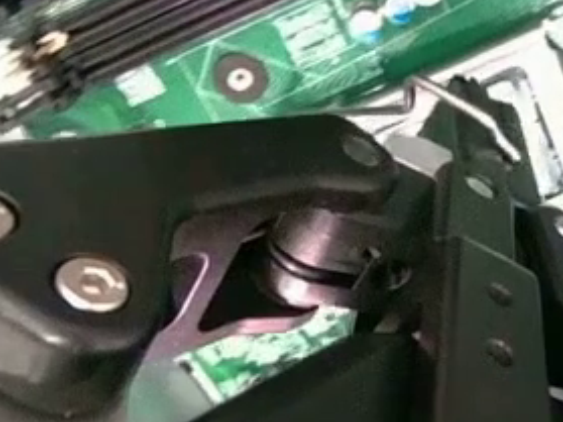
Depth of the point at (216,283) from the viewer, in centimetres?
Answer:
10.5 cm
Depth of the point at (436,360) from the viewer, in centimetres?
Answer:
7.8 cm
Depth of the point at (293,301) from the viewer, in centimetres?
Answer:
11.2 cm
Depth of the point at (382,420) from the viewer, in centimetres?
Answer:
7.7 cm
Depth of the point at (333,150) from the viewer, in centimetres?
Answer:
11.2 cm
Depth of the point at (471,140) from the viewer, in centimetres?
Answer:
13.6 cm
